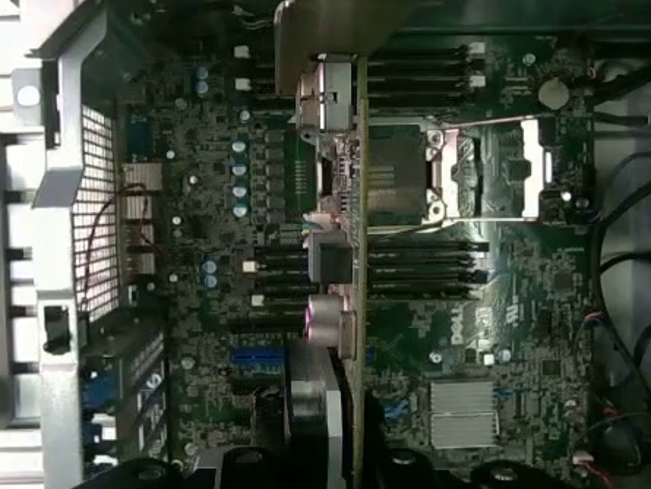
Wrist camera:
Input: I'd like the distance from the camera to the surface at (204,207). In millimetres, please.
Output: 372 mm.
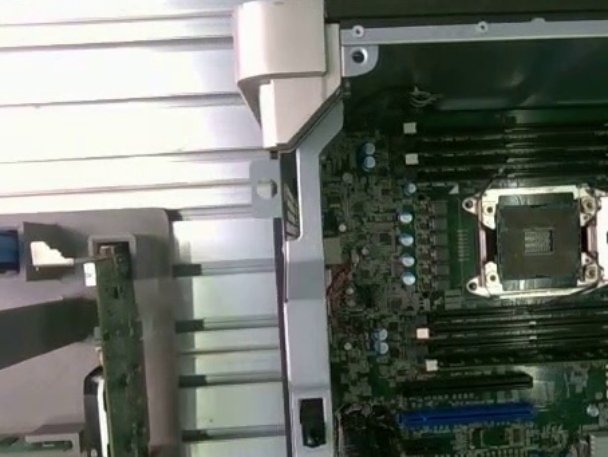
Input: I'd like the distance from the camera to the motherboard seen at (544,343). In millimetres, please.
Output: 347 mm.
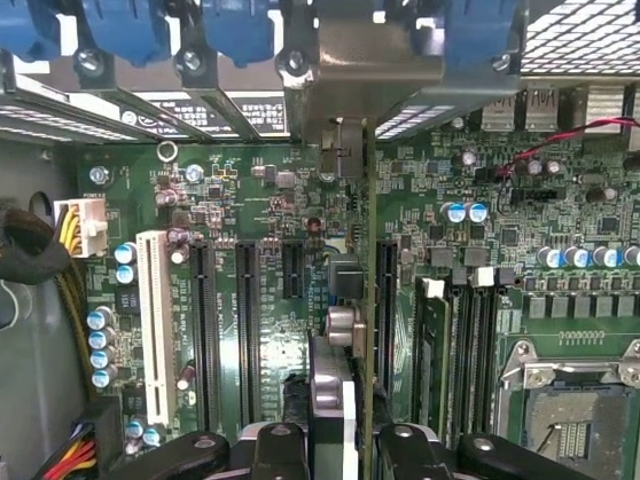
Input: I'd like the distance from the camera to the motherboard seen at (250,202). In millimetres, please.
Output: 200 mm.
